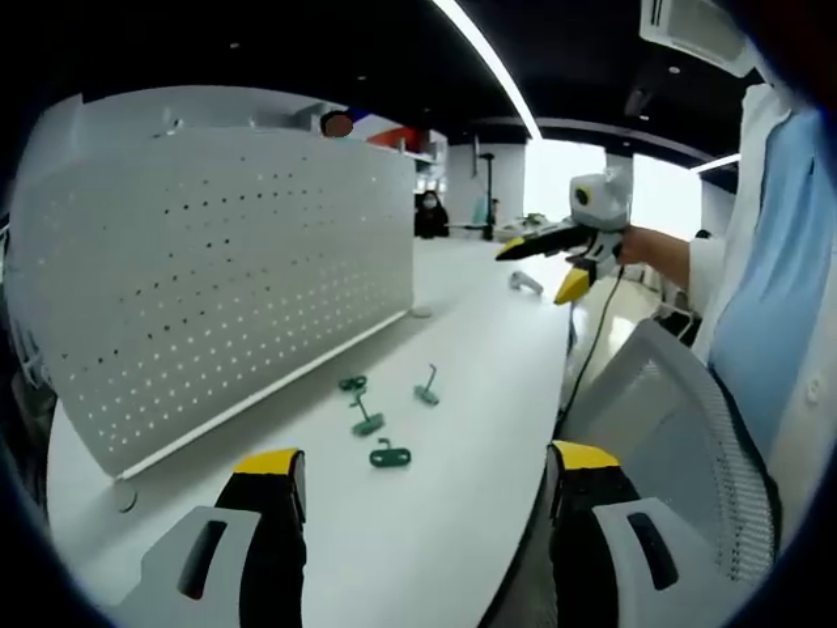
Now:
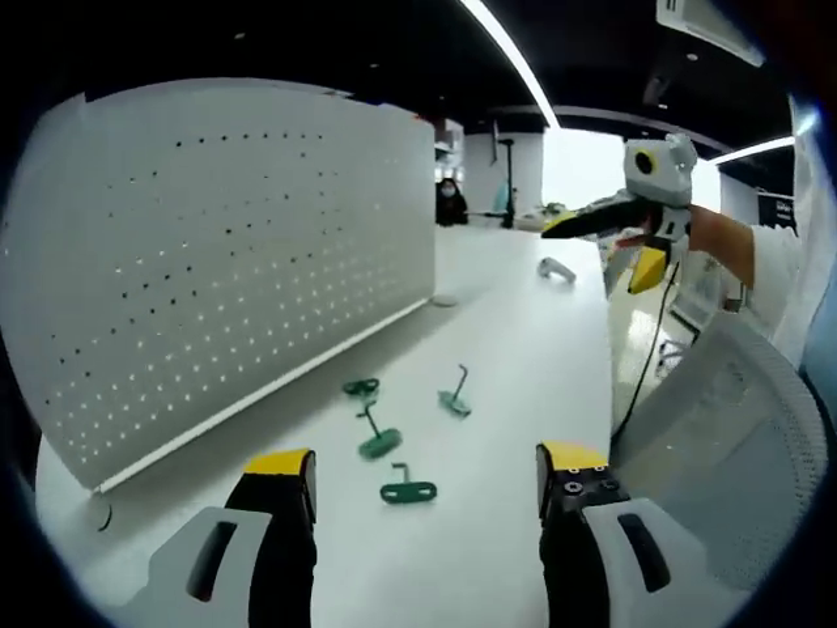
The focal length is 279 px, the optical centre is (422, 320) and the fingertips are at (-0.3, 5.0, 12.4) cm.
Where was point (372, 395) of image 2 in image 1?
[361, 389]
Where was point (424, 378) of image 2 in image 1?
[402, 376]
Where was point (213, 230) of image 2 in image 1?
[216, 259]
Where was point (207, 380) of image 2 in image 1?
[212, 385]
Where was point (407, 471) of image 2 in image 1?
[389, 445]
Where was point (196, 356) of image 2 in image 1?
[203, 366]
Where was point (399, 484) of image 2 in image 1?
[384, 450]
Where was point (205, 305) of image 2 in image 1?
[212, 323]
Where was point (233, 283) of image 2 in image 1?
[234, 304]
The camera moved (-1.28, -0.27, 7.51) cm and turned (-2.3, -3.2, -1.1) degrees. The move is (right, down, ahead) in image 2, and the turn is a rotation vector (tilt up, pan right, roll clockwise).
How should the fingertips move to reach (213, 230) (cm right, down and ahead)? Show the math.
In image 1: (216, 259)
Lens distortion: too large to triangulate
Depth by eye ~ 21.2 cm
Right of the camera ~ -21.1 cm
Down from the camera ~ -9.0 cm
Offset = (right, down, depth) - fingertips = (-21.1, -9.0, 21.2) - (-0.3, 5.0, 12.4) = (-20.8, -14.0, 8.8) cm
Between the fingers? no
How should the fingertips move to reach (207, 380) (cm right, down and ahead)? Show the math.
In image 1: (212, 385)
Lens distortion: too large to triangulate
Depth by eye ~ 23.7 cm
Right of the camera ~ -24.1 cm
Down from the camera ~ 6.7 cm
Offset = (right, down, depth) - fingertips = (-24.1, 6.7, 23.7) - (-0.3, 5.0, 12.4) = (-23.8, 1.7, 11.3) cm
Between the fingers? no
